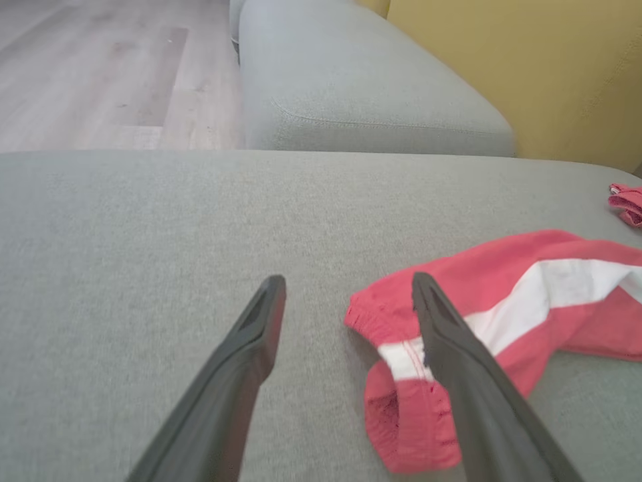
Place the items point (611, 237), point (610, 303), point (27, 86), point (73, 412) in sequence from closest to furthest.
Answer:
1. point (73, 412)
2. point (610, 303)
3. point (611, 237)
4. point (27, 86)

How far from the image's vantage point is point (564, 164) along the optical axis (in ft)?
1.764

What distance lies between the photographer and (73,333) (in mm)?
207

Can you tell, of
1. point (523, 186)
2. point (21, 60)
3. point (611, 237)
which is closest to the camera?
point (611, 237)

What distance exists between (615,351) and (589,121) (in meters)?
0.603

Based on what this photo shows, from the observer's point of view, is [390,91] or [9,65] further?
[9,65]

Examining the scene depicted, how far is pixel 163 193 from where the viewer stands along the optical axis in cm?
31.6

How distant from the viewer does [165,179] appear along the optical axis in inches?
13.23

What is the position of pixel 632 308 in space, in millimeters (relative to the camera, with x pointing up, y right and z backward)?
(-56, 259, -242)

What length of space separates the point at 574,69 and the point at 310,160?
614mm

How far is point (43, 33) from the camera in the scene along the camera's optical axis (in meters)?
1.627

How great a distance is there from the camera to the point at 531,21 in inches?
27.80

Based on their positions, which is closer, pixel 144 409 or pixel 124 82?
pixel 144 409

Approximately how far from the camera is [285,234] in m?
0.288

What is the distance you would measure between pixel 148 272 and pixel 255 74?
65.1 centimetres

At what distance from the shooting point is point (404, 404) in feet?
0.487

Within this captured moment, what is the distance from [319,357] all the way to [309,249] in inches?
3.82

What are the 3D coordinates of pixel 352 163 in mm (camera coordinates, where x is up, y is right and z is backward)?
(97, 39, -408)

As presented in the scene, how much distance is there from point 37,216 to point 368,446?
0.312 metres

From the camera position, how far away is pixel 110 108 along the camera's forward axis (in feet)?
3.895

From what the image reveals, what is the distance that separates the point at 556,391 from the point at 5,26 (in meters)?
2.541

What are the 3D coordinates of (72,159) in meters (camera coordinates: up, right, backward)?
(0.084, -0.255, -0.351)
